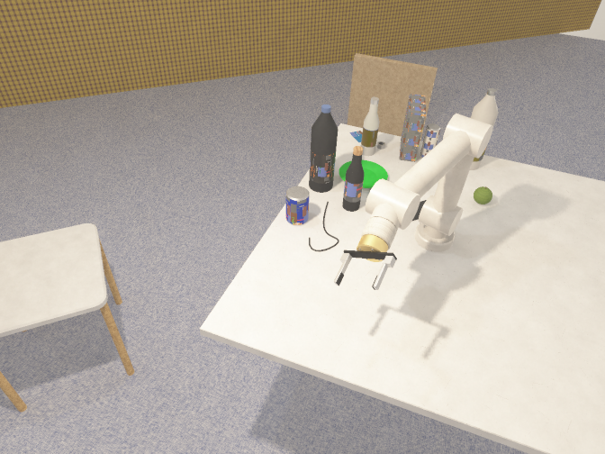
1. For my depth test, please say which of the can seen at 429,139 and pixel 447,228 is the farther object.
The more distant is the can seen at 429,139.
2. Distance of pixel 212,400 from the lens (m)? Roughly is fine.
1.7 meters.
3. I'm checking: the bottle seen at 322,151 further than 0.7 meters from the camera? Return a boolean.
True
